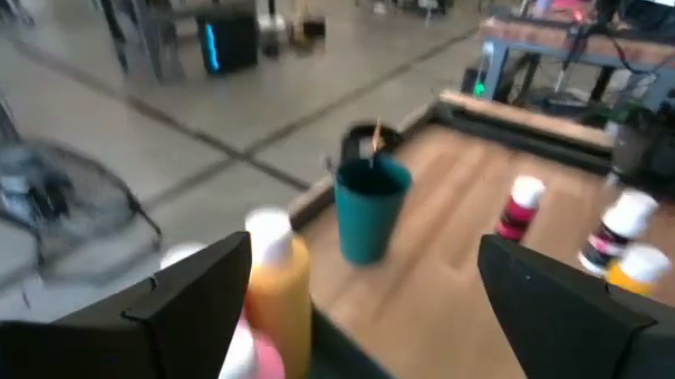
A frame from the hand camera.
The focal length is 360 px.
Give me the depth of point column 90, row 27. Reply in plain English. Its depth is about 4.47 meters.
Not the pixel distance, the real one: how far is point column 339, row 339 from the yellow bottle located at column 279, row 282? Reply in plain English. Approximately 0.11 meters.
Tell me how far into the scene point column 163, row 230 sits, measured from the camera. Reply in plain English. I'd say 1.67 meters.
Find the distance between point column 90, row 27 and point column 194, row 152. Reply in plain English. Best guess: 3.58 meters.
